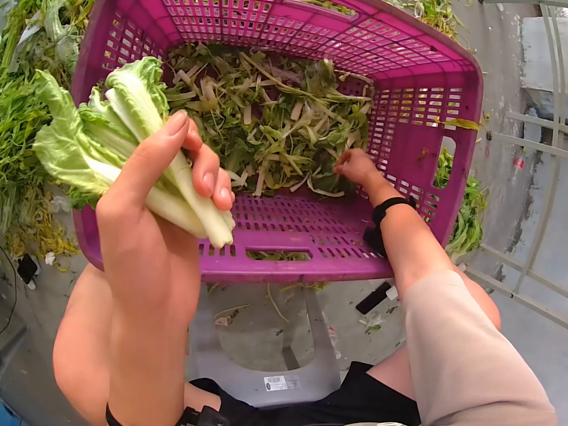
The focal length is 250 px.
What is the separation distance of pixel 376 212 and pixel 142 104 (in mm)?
396

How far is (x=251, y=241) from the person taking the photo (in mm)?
431

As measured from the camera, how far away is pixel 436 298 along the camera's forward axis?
0.774 ft

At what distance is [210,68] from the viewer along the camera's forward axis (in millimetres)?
532

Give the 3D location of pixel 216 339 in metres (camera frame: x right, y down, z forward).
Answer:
(-0.164, 0.298, 0.531)

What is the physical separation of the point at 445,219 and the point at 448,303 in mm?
240

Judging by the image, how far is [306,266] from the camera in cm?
37.1

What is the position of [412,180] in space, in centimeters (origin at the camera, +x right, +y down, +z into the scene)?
(27.9, -7.1, 50.0)

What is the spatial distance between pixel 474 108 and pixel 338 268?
0.375m

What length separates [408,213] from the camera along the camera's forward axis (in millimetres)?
366

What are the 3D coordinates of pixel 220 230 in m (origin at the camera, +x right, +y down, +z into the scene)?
(-0.038, 0.011, 0.150)

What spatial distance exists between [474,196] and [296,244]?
32.15 inches

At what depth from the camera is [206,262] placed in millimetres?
345

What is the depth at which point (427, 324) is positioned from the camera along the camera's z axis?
22.7 cm

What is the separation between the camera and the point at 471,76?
307 millimetres

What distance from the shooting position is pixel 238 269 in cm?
34.0

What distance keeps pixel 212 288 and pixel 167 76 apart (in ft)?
2.050

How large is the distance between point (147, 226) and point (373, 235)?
0.427 meters
